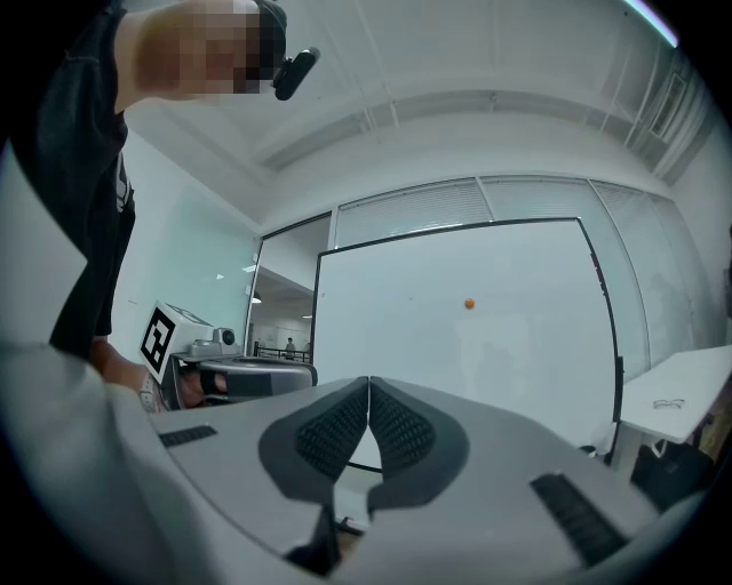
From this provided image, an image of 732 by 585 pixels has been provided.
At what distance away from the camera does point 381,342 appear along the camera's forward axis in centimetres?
60.1

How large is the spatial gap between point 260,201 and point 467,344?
2578 mm

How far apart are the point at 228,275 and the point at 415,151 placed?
201.6 cm

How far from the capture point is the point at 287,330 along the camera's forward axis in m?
2.891

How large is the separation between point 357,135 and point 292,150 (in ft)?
2.782

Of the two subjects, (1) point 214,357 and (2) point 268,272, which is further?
(2) point 268,272

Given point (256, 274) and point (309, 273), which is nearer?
point (256, 274)

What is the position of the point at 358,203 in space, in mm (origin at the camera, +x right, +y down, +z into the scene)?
(-72, -717, 1316)

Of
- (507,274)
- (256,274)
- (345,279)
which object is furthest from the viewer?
(256,274)

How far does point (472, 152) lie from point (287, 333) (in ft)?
11.463

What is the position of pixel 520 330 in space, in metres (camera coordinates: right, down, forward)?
(0.497, 0.126, 0.444)

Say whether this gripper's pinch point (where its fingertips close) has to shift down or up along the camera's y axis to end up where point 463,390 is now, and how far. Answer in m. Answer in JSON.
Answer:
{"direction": "down", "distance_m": 0.258}

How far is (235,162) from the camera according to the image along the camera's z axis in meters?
1.513

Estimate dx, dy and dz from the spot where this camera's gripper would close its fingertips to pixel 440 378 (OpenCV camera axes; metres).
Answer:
(0.243, 0.226, 0.390)

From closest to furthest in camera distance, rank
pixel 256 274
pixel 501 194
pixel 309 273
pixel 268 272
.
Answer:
pixel 501 194 → pixel 256 274 → pixel 268 272 → pixel 309 273

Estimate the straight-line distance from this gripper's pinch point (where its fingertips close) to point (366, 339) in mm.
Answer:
532

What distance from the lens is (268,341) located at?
9.615ft

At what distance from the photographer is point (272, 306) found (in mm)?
3040

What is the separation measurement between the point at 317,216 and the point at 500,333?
4.969 feet

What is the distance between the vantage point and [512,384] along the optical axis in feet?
1.342

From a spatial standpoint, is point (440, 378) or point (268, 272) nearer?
point (440, 378)

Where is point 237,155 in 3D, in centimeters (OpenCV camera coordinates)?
(-158.2, -165.8, 147.4)

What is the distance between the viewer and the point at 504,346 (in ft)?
1.481

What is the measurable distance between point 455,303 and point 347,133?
7.527 feet

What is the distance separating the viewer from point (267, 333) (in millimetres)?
2968

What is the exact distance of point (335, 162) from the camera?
159.5 cm

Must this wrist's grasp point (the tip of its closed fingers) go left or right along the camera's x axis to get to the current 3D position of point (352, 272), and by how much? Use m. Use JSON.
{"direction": "left", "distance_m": 0.055}
